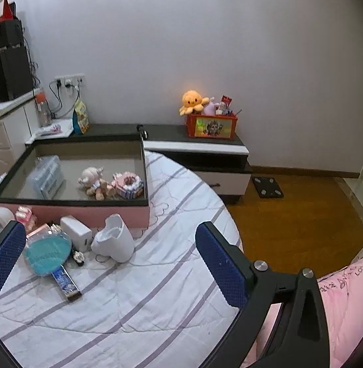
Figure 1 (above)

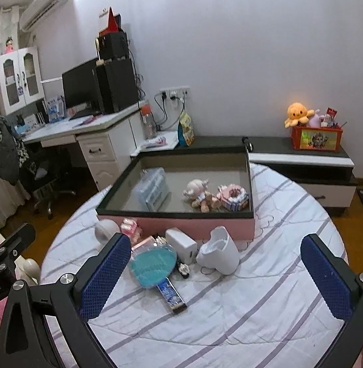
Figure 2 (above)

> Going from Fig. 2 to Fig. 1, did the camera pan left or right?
right
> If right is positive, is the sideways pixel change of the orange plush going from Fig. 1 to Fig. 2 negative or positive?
positive
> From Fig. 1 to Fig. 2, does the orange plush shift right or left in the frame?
right
